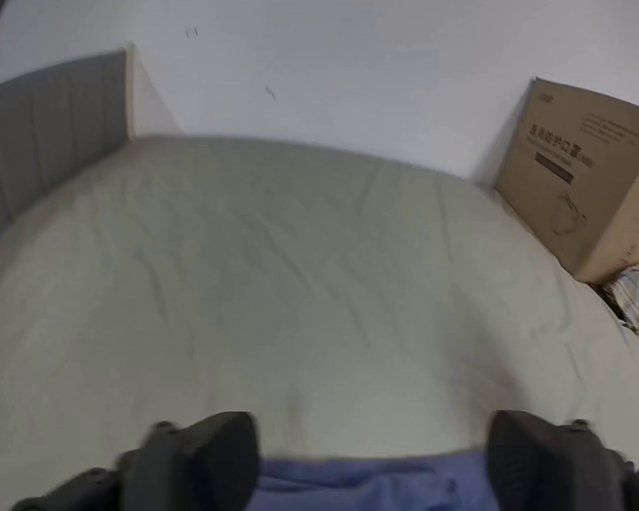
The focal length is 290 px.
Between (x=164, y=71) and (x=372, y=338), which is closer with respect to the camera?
(x=372, y=338)

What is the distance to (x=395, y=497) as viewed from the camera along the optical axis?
18.7 centimetres

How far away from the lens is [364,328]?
36.0cm

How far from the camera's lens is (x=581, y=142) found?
0.553 metres

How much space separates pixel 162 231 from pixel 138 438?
0.358 metres

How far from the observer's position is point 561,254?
61.4 centimetres

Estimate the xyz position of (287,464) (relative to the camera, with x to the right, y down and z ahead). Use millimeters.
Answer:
(-36, 184, 216)

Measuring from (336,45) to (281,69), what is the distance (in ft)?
0.652

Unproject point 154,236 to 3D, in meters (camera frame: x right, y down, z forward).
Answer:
(-0.291, -0.037, 0.468)

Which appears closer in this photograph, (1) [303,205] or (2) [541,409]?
(2) [541,409]

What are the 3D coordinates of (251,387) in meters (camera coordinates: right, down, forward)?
(-0.074, 0.134, 0.279)

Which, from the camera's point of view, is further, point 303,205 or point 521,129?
point 521,129

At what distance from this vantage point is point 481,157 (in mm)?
988

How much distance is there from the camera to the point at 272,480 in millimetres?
202

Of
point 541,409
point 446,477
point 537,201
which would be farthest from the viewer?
point 537,201

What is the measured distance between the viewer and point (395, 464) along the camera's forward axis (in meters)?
0.220

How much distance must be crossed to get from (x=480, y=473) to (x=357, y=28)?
3.714 ft

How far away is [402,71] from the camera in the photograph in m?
0.848

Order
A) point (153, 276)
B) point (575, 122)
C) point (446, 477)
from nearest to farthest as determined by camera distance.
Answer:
point (446, 477)
point (153, 276)
point (575, 122)

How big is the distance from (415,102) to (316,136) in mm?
374

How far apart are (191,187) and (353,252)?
1.355 feet

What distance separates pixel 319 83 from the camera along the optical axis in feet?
2.962

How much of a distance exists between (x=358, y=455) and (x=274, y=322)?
185mm
